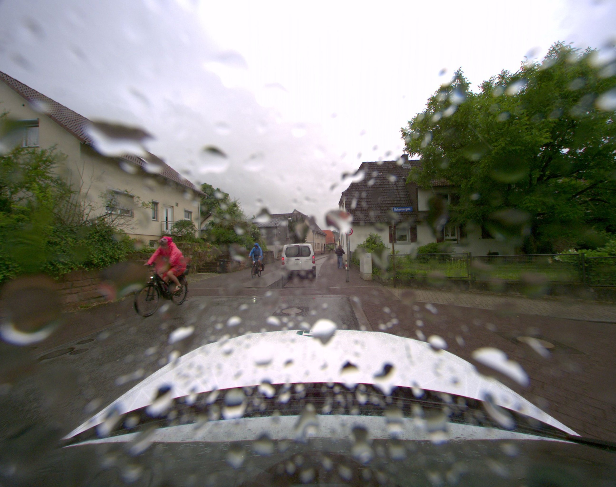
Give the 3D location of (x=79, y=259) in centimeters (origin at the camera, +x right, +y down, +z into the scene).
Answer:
(-592, 43, 586)

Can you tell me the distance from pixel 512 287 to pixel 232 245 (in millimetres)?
18976

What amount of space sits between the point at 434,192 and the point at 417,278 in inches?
495

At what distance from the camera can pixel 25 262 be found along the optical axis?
4.69m

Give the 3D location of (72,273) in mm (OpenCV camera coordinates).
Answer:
(-6016, 778, 5771)

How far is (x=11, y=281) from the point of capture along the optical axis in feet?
15.4

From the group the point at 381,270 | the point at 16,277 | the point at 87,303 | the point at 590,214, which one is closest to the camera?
the point at 16,277

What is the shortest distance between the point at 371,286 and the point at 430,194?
43.6 ft

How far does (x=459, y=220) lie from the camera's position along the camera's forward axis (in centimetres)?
1667

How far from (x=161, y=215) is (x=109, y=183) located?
4021 millimetres

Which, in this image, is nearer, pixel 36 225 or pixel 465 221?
pixel 36 225

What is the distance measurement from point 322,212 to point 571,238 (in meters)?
18.4

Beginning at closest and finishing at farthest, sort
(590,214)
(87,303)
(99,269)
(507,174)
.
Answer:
1. (87,303)
2. (99,269)
3. (507,174)
4. (590,214)

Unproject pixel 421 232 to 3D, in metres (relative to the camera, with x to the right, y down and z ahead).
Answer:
(8.20, -0.70, 17.36)

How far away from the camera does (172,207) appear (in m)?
17.2

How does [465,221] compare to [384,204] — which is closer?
[465,221]

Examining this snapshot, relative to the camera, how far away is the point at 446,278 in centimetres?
760

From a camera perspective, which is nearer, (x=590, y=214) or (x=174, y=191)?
(x=590, y=214)

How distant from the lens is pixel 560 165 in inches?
431

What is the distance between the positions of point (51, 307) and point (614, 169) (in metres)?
19.8

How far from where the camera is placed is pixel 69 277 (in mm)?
5711

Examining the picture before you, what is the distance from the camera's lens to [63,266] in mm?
5428

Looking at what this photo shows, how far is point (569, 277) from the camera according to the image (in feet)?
22.7
